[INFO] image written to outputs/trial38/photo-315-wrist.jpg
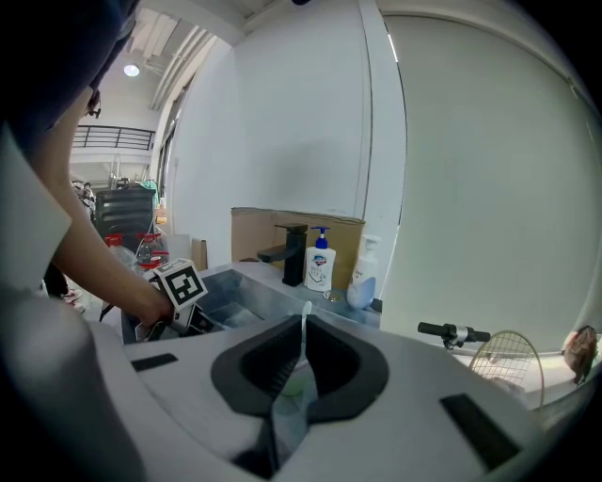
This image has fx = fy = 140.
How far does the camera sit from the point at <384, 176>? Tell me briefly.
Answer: The depth is 33.2 centimeters.
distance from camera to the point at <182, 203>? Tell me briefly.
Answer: The depth is 112.1 centimeters.
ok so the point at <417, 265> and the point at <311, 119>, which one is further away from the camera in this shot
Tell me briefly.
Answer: That's the point at <417, 265>.
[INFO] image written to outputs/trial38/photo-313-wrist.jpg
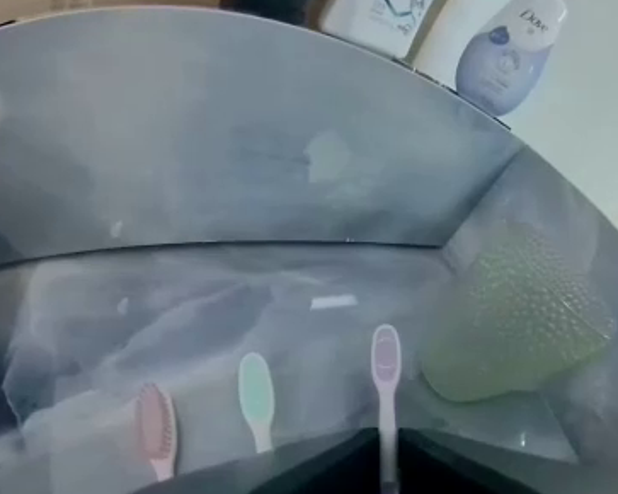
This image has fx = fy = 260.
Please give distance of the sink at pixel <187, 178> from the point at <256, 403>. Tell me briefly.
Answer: 12.2 centimeters or so.
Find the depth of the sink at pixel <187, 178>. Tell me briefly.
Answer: I'd estimate 14.5 centimeters.
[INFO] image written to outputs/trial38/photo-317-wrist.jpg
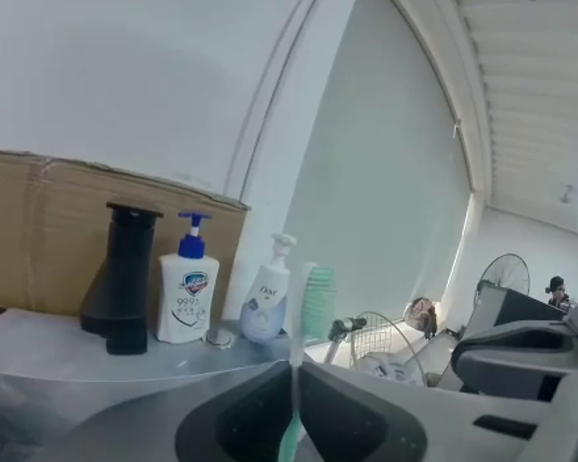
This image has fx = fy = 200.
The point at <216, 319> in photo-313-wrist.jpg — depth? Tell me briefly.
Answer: Maybe 14.4 centimeters.
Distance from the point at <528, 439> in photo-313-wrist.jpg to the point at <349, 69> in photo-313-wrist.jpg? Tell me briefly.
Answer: Close to 25.6 centimeters.
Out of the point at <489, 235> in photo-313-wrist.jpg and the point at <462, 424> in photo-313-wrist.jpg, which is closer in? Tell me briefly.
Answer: The point at <462, 424> in photo-313-wrist.jpg is closer to the camera.
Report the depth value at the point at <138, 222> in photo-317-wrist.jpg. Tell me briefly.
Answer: That's 16.6 centimeters.
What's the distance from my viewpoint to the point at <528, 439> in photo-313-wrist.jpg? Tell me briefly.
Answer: It's roughly 10.0 centimeters from the lens.
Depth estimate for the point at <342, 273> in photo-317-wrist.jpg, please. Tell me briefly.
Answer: I'd say 92.6 centimeters.
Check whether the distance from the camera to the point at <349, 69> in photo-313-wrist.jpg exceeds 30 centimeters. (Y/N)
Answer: N
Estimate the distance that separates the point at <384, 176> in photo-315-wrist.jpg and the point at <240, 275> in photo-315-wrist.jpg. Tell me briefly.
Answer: roughly 51.8 centimeters
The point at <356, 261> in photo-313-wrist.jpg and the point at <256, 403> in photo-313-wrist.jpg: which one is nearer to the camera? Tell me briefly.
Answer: It's the point at <256, 403> in photo-313-wrist.jpg.
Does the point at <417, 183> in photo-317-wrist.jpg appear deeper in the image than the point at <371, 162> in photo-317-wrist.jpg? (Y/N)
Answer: Y
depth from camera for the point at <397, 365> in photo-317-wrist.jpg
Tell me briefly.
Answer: Estimated at 70.1 centimeters.
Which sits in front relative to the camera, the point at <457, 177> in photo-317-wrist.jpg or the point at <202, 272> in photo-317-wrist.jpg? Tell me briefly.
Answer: The nearer one is the point at <202, 272> in photo-317-wrist.jpg.
